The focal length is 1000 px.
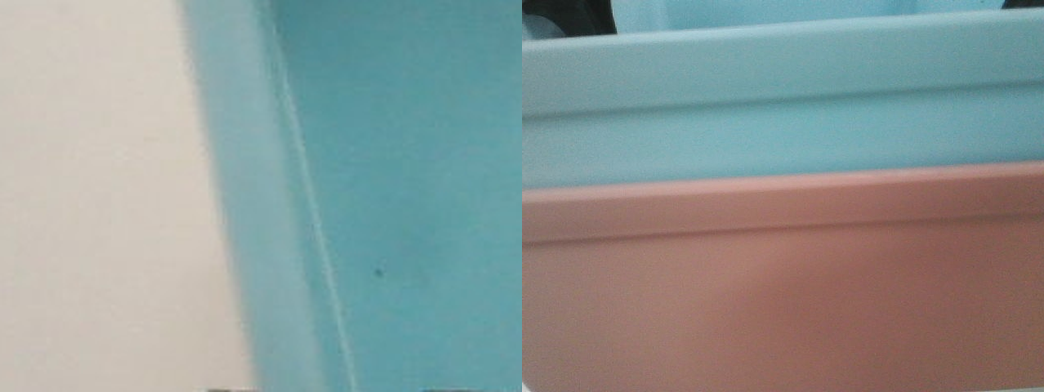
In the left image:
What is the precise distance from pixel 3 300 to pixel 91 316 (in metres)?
0.022

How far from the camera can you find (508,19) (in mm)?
187

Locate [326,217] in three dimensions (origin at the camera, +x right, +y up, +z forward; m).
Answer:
(0.013, -0.004, 0.198)

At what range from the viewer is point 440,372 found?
192mm

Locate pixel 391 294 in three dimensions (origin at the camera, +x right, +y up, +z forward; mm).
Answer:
(26, -19, 196)

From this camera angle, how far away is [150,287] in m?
0.245

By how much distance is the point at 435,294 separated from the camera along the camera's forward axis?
19.4 cm

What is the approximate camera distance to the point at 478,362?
0.191m

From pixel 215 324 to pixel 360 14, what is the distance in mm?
90

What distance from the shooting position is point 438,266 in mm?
194

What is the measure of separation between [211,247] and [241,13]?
70 mm

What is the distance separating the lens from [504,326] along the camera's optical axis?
192mm

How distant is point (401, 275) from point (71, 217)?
91mm

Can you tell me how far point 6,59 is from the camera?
0.829 feet

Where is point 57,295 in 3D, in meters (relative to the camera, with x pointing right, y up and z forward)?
(-0.049, -0.024, 0.247)

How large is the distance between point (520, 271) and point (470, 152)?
26 millimetres

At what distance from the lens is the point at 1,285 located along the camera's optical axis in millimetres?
249
